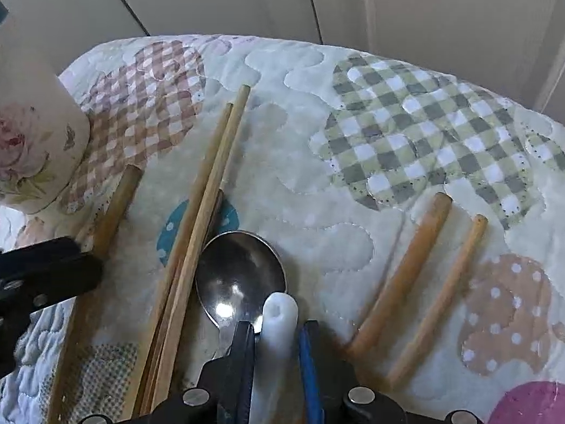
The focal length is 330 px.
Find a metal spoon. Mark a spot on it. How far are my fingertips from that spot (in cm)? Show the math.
Where the fingertips would meet: at (274, 340), depth ≈ 12.9 cm
Metal spoon: at (240, 276), depth ≈ 12.7 cm
Ahead = object depth - fingertip depth = 12.7 - 12.9 = -0.2 cm
Right of the fingertips ≈ -1.3 cm
Down from the fingertips ≈ -2.6 cm
Straight-line distance = sqrt(ahead^2 + right^2 + down^2) = sqrt((-0.2)^2 + (-1.3)^2 + (-2.6)^2) = 2.9 cm
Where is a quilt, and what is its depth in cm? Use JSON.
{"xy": [376, 80], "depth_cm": 14.9}
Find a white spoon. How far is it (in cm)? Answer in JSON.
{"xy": [278, 314], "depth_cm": 11.7}
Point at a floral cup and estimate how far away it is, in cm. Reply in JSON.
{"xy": [2, 146], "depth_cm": 13.6}
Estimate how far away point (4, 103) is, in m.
0.12
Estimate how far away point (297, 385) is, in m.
0.12
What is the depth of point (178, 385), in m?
0.13
